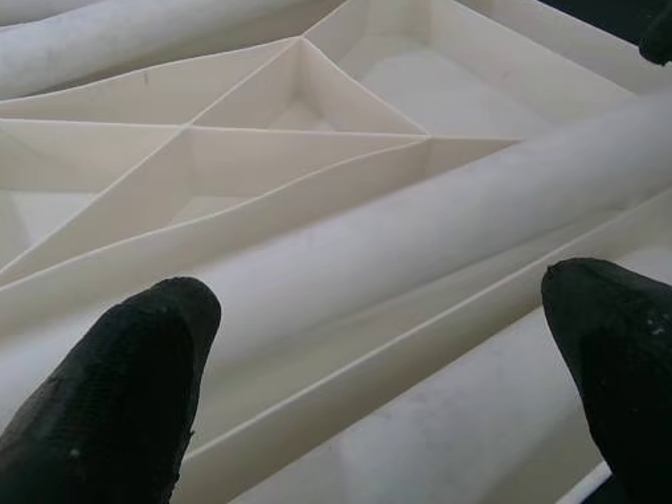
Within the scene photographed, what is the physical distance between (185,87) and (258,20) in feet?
0.221

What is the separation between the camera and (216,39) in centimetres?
28.3

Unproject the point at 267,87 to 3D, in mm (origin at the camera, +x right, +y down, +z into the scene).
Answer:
(-35, -83, 269)

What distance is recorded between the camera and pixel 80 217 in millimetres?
181

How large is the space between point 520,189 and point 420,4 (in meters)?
0.204

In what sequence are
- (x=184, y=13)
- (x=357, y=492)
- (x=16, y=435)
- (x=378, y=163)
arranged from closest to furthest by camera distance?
1. (x=16, y=435)
2. (x=357, y=492)
3. (x=378, y=163)
4. (x=184, y=13)

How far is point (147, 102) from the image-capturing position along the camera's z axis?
24.8cm

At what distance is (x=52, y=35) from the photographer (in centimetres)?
24.3

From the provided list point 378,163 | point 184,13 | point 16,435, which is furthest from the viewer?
point 184,13

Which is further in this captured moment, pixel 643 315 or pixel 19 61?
pixel 19 61

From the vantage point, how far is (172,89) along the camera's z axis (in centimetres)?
25.4

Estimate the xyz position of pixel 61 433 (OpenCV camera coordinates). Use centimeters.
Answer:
(-3.0, 2.0, 6.0)

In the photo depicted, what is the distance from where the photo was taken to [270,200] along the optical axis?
18.2 centimetres

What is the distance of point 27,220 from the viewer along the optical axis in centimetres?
20.6

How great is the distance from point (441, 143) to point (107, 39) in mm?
166

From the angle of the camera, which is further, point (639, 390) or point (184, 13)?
point (184, 13)

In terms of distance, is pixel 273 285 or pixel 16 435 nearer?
pixel 16 435

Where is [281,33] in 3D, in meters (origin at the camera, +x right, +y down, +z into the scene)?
(-0.032, -0.126, 0.306)

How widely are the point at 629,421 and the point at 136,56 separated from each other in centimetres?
26.2

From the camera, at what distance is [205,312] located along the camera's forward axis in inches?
3.77

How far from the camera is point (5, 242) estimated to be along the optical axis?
19.7 cm

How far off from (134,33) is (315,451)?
215 millimetres
